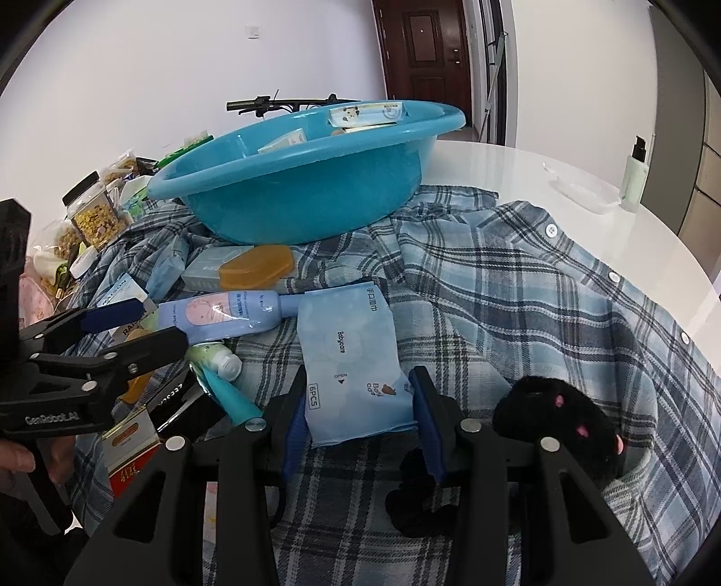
Does the pale blue wipes pack seen at (359, 389) measure wider than 20 millimetres across? yep
